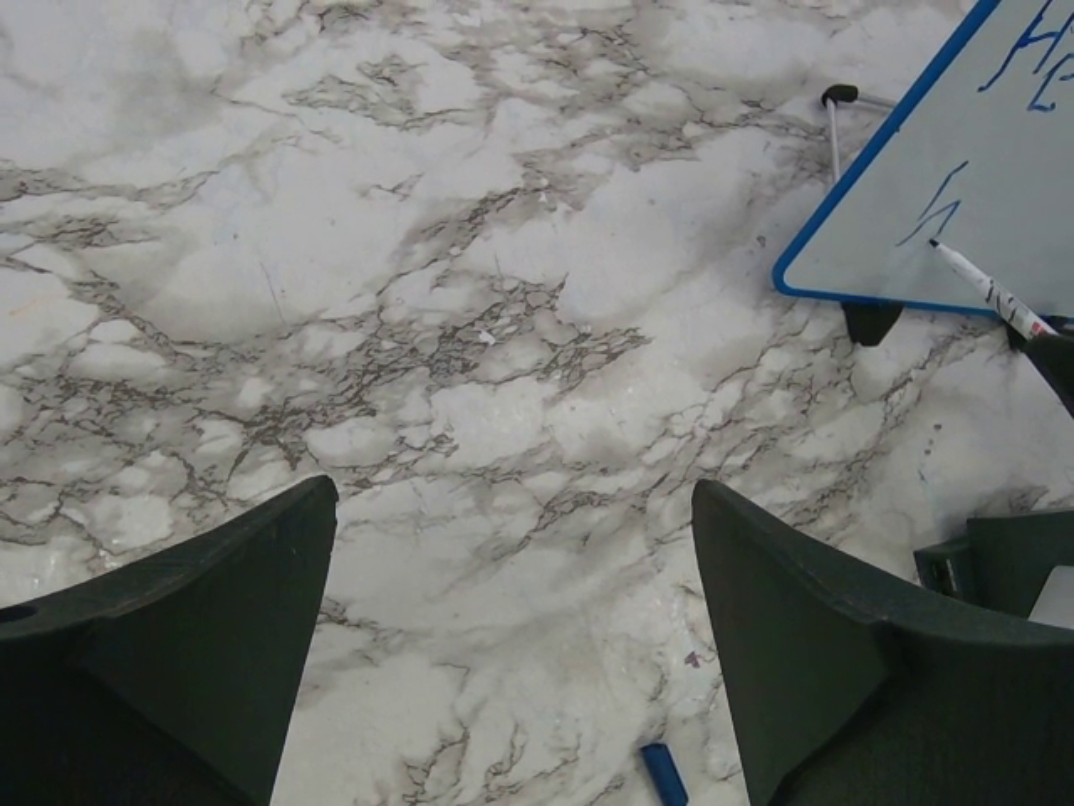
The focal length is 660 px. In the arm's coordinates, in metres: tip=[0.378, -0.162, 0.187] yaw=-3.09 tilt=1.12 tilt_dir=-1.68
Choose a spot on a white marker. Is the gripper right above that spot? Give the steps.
White marker: pixel (1004, 303)
Spot straight below the gripper: (413, 527)
Error right in the picture ≈ 0.277 m
Error up in the picture ≈ 0.111 m
Picture right, in the arm's axes = (cos(yaw), sin(yaw)) = (cos(-3.09), sin(-3.09)) = (-0.999, -0.052)
Picture up, in the arm's axes = (-sin(yaw), cos(yaw)) = (0.052, -0.999)
Move = error right · picture right + error up · picture up = 0.277 · (-0.999, -0.052) + 0.111 · (0.052, -0.999) = (-0.271, -0.125) m
Goal = tip + move = (0.378, -0.162) + (-0.271, -0.125) = (0.107, -0.287) m
Length of the move = √((-0.271)² + (-0.125)²) = 0.298 m
Lined up (within 0.02 m)? 0.298 ≥ 0.02, so no
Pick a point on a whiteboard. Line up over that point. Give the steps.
Whiteboard: pixel (967, 167)
Spot straight below the gripper: (413, 527)
Error right in the picture ≈ 0.238 m
Error up in the picture ≈ 0.167 m
Picture right, in the arm's axes = (cos(yaw), sin(yaw)) = (cos(-3.09), sin(-3.09)) = (-0.999, -0.052)
Picture up, in the arm's axes = (-sin(yaw), cos(yaw)) = (0.052, -0.999)
Move = error right · picture right + error up · picture up = 0.238 · (-0.999, -0.052) + 0.167 · (0.052, -0.999) = (-0.229, -0.179) m
Goal = tip + move = (0.378, -0.162) + (-0.229, -0.179) = (0.149, -0.341) m
Length of the move = √((-0.229)² + (-0.179)²) = 0.291 m
Lined up before the move (within 0.02 m)? 0.291 ≥ 0.02, so no
